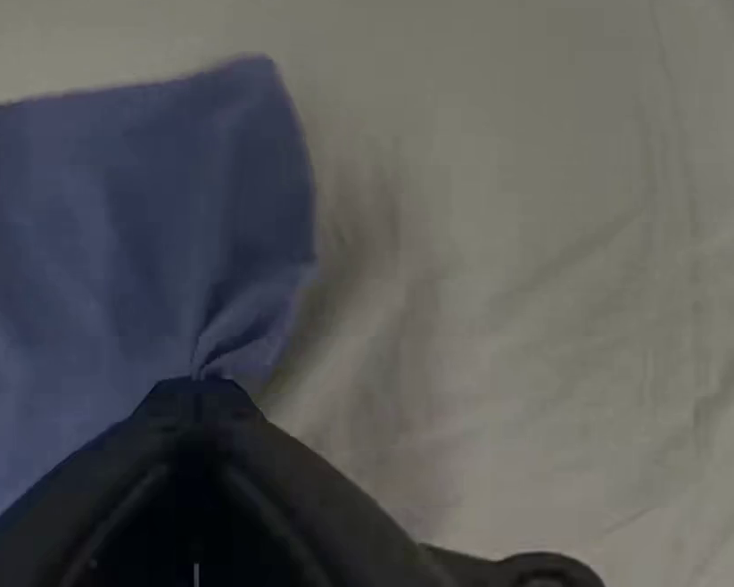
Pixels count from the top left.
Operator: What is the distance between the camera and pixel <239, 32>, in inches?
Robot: 7.2 in.
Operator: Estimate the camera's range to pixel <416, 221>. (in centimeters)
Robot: 18.8 cm.
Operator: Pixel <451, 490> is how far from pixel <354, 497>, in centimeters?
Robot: 10.4 cm.
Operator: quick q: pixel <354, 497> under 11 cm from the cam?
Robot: Yep.
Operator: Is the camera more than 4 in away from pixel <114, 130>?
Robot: Yep.
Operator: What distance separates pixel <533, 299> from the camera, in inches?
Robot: 7.8 in.
